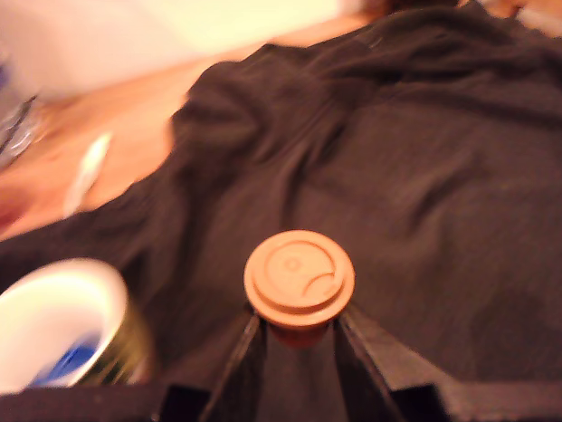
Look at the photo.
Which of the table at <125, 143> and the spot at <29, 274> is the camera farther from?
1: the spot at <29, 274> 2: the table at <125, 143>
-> 2
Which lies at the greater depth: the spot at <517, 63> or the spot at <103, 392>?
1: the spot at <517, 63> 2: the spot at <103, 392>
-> 1
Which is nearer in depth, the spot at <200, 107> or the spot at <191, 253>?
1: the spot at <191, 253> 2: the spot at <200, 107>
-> 1
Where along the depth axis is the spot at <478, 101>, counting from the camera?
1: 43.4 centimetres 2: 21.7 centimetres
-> 1
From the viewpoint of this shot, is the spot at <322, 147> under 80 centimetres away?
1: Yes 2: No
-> 1
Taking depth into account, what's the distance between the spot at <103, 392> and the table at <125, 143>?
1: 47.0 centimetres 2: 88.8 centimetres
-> 1
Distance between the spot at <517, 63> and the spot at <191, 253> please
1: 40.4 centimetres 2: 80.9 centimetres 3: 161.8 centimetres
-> 1
